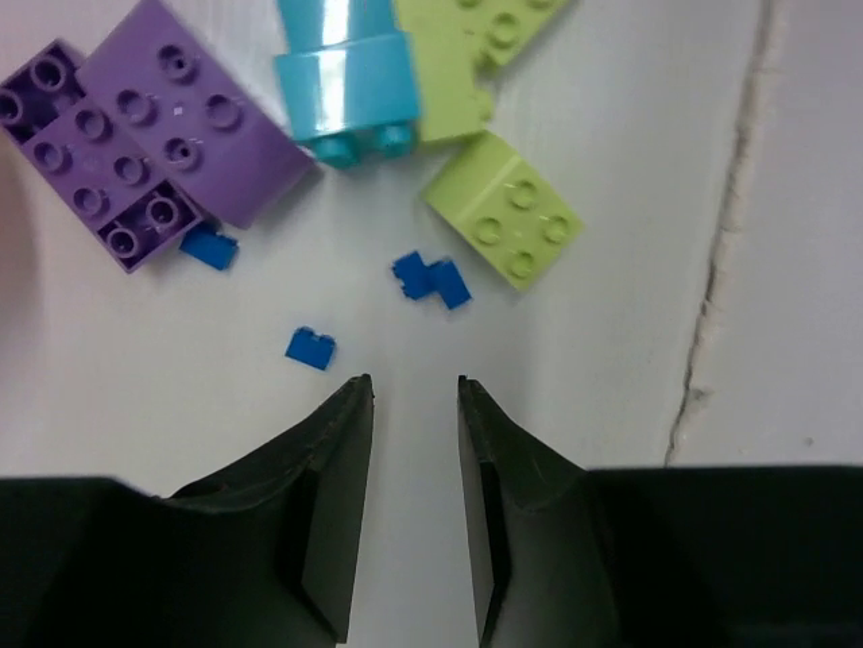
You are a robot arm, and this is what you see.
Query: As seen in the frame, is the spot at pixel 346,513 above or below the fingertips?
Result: In the frame, the spot at pixel 346,513 is below the fingertips.
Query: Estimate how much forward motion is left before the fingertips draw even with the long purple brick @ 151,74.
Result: 5.8 cm from the fingertips.
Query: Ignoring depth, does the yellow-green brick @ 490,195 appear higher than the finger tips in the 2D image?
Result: Yes.
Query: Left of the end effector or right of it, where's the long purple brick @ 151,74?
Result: For the long purple brick @ 151,74, it's left.
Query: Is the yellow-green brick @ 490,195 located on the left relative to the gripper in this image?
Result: no
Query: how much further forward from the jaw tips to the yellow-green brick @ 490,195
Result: Around 6.1 cm to go.
